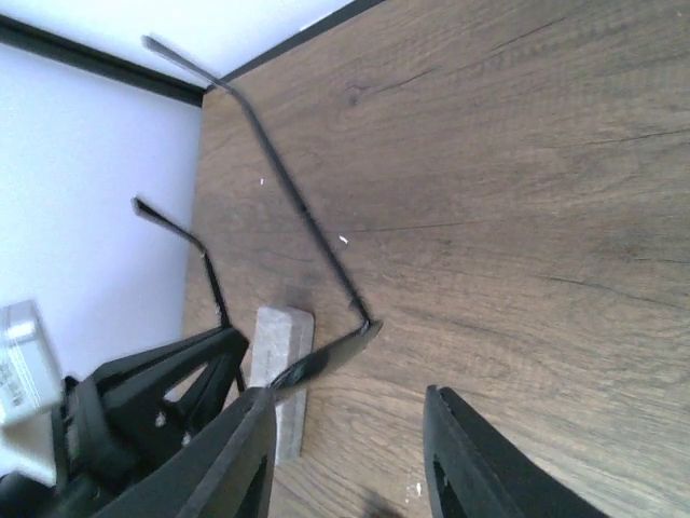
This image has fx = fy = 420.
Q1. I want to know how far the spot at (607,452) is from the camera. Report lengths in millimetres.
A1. 248 millimetres

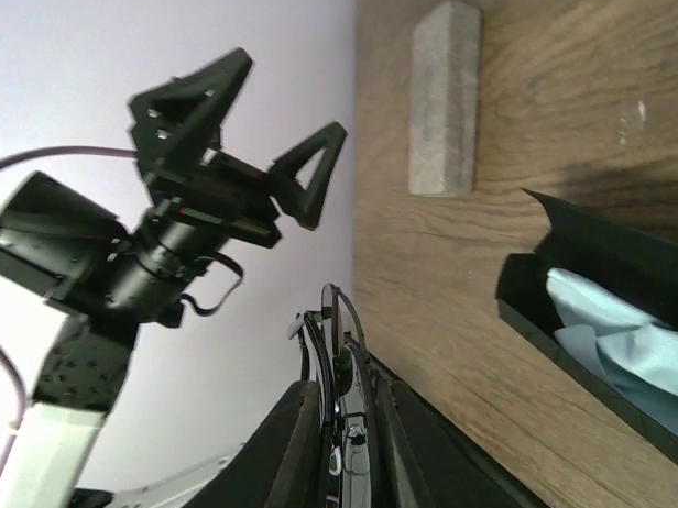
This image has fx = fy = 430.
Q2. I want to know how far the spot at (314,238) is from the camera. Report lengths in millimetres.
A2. 762 millimetres

